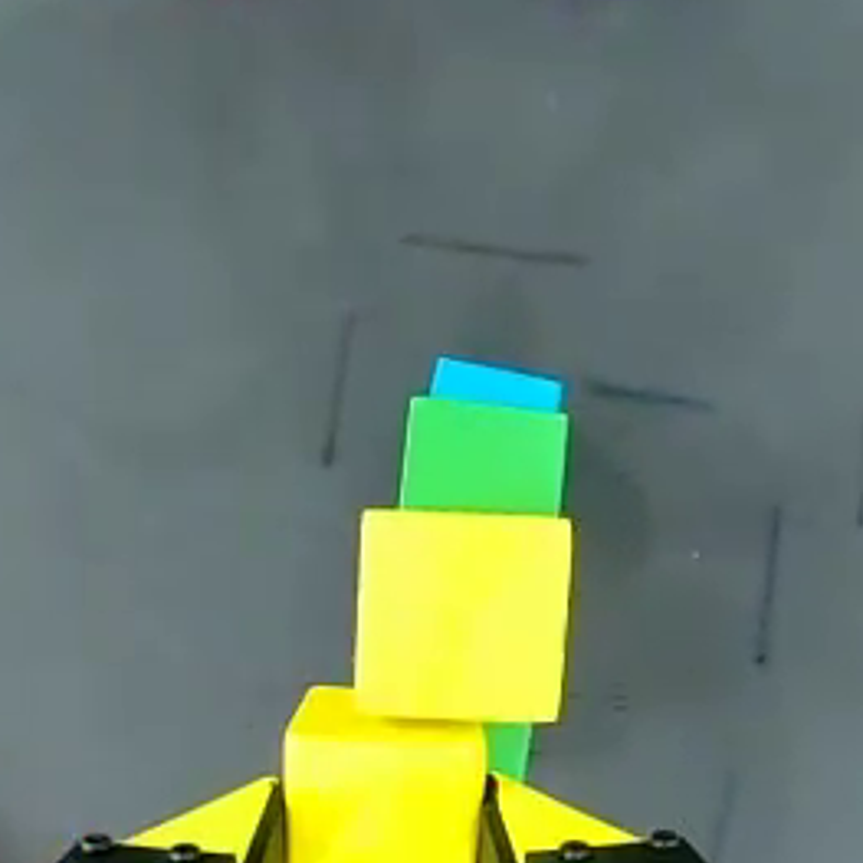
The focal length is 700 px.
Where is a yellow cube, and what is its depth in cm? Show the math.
Location: (461, 598)
Endpoints: (357, 611), (567, 622)
Apparent size = √((567 - 357)² + (622 - 611)²) = 210 px
True size ≈ 3.0 cm
Depth = focal length × true size / apparent size = 700 × 3.0 / 210 = 10.0 cm
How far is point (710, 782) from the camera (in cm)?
18.4
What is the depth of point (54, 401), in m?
0.192
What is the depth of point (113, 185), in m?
0.191
